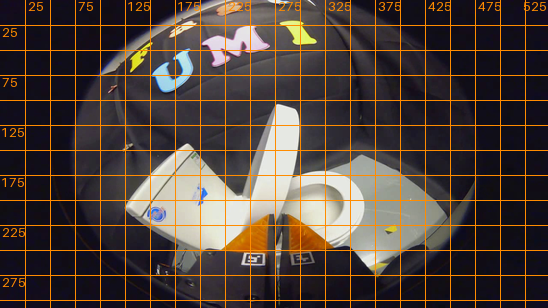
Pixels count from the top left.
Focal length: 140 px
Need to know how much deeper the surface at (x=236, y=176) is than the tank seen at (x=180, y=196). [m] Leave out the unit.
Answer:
0.678
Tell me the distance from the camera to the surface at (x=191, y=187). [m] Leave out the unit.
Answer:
0.361
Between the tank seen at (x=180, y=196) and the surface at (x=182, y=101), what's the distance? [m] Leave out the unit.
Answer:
0.655
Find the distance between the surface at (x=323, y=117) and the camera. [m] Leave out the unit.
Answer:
0.846
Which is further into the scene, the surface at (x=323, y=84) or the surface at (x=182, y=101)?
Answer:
surface at (x=323, y=84)
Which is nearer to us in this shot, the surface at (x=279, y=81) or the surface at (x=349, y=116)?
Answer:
surface at (x=279, y=81)
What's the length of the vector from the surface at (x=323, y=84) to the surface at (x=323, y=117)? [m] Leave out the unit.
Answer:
0.255
